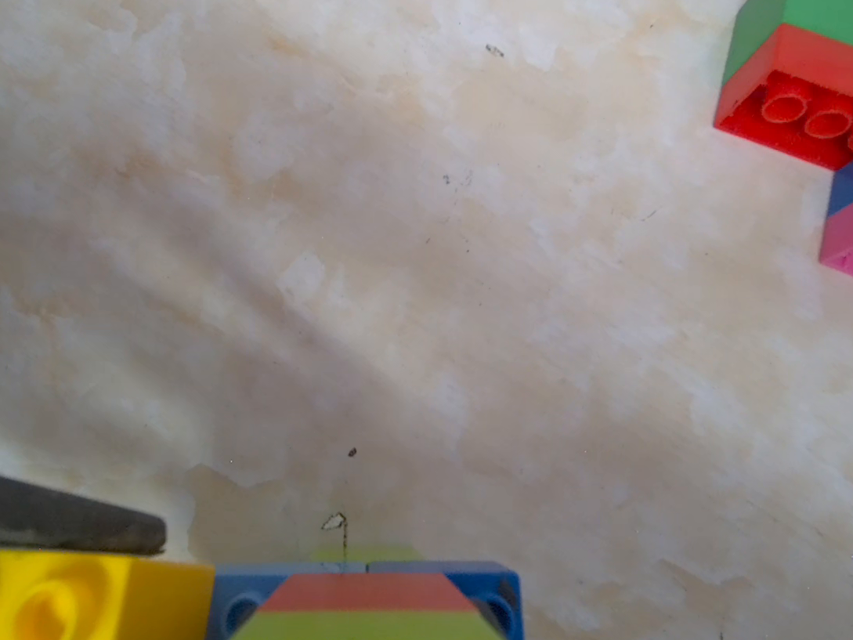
Q: Give the end-effector-frame move to the red lego brick at column 818, row 98, all three parts. Report lengths in cm.
A: Relative to the jaws and in their own frame, the red lego brick at column 818, row 98 is 15.6 cm to the right, 7.5 cm up and 13.8 cm forward.
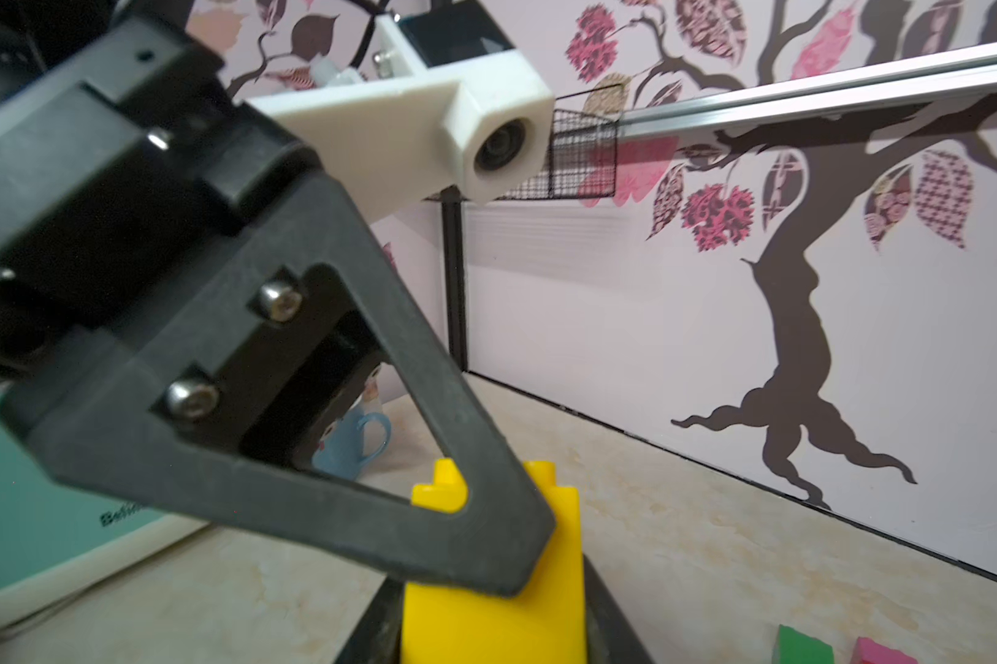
Q: Give the end-effector-frame move to the lime studded lego brick, all three parts. Report lengths in cm.
A: Relative to the jaws and in their own frame, the lime studded lego brick is 22.1 cm to the right, 22.9 cm down and 10.9 cm forward.
